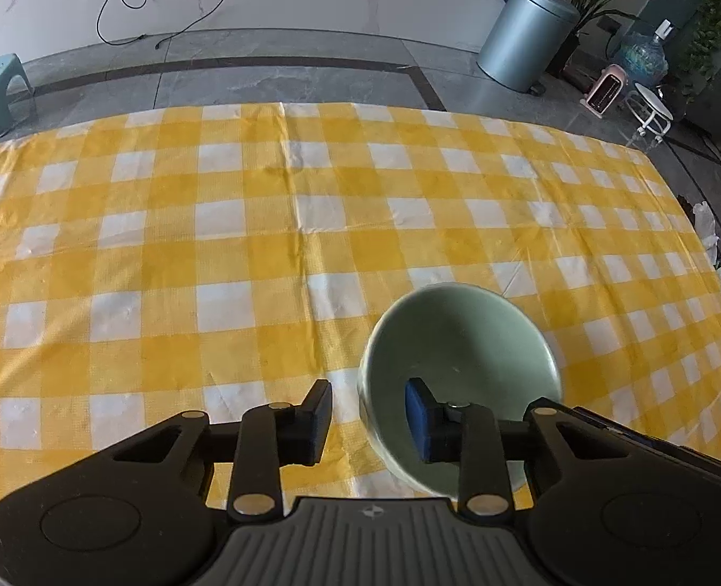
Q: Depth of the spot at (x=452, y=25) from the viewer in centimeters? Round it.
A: 120 cm.
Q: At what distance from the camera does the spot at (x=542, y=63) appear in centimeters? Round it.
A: 116 cm.
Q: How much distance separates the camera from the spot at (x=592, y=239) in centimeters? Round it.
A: 31 cm.
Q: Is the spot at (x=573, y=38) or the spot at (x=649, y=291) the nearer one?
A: The spot at (x=649, y=291).
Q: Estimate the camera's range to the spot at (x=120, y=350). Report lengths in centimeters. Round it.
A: 18 cm.
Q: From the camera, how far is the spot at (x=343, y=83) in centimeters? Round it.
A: 101 cm.
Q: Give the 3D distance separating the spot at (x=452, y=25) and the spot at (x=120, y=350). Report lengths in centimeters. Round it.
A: 151 cm.
